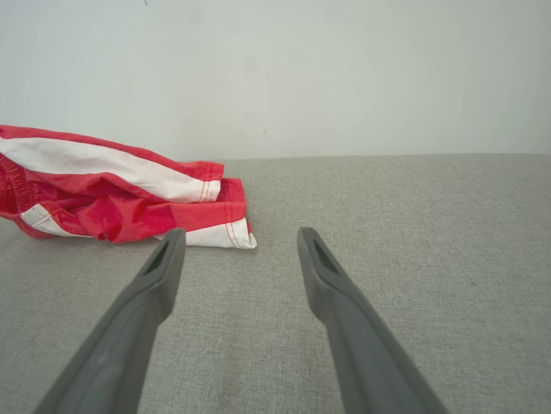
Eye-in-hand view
Prompt: Range to the point at 476,338?
Response: 17.7 cm

Prompt: I'd like the distance from the camera to the point at 460,49.
Response: 44.8 cm

Prompt: the depth at the point at 330,179?
Response: 34.6 cm

Prompt: Quick one: depth of the point at 493,318?
Response: 18.7 cm

Prompt: The point at 167,122 is less than 24 cm from camera, true?
Response: no

Prompt: distance camera the point at 151,91
Response: 52.3 cm

Prompt: If I drew a straight line from the point at 167,122 to the point at 460,49, how long would it be?
Response: 51.7 cm

